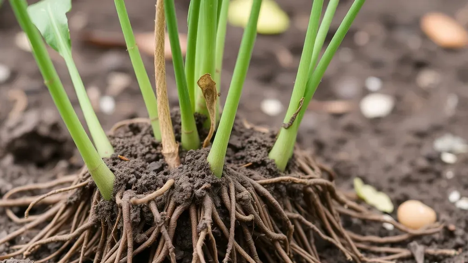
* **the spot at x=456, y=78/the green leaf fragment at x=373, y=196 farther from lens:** the spot at x=456, y=78
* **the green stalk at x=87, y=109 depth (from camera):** 34.6 centimetres
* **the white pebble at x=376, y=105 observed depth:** 51.1 centimetres
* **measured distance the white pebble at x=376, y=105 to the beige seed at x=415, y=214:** 12.9 centimetres
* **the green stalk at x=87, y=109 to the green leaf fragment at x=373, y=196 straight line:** 15.6 centimetres
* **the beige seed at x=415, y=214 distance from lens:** 39.9 centimetres
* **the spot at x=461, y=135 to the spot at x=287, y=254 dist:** 18.5 centimetres
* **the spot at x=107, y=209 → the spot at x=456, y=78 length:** 29.7 centimetres
